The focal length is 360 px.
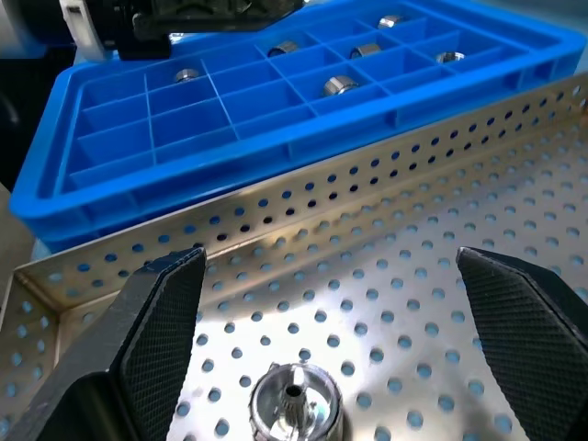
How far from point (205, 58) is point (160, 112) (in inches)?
3.37

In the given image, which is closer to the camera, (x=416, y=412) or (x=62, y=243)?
(x=416, y=412)

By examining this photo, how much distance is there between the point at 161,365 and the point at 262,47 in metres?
0.38

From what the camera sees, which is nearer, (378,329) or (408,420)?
(408,420)

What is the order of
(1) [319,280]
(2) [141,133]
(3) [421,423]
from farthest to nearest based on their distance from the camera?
1. (2) [141,133]
2. (1) [319,280]
3. (3) [421,423]

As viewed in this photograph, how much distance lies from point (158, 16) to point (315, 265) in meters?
0.15

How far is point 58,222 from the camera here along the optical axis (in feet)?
0.63

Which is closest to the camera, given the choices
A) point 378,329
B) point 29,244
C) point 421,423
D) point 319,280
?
point 421,423

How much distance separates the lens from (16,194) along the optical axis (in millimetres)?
206

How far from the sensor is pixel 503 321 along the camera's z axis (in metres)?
0.08

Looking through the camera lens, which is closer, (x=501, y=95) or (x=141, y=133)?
(x=501, y=95)

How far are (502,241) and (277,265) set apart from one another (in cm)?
13.2

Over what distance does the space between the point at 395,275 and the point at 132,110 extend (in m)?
0.26

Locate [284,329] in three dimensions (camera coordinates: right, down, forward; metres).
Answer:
(-0.002, 0.056, 0.187)

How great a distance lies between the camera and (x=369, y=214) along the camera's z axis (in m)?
0.24

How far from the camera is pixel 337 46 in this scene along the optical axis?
355 mm

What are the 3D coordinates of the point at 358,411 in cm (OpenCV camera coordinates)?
(3.0, 8.1, 15.4)

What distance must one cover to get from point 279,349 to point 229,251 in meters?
0.07

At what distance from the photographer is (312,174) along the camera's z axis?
21.8cm

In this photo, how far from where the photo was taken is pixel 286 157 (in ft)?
0.71

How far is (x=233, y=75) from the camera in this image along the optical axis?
1.104 feet

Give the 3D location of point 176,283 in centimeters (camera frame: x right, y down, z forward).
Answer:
(-2.5, 1.4, 8.0)

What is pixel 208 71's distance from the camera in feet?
1.22
